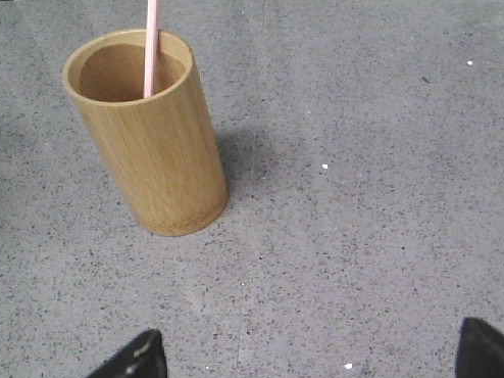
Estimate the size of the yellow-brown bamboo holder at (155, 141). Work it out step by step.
Real size: about 14.8 cm
Edges: (109, 33), (209, 223)
Size in the image = sqrt((209 - 109)^2 + (223 - 33)^2) = 215 px
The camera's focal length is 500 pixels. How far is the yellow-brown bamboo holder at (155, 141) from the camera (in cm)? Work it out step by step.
Distance from the camera = focal length * real size / size in the image = 500 * 14.8 / 215 = 34.4 cm
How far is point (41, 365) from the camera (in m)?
0.33
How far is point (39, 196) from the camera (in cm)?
42.5
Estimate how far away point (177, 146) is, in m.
0.33
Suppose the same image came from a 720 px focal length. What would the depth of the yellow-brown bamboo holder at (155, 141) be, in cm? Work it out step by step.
Distance from the camera = focal length * real size / size in the image = 720 * 14.8 / 215 = 49.6 cm
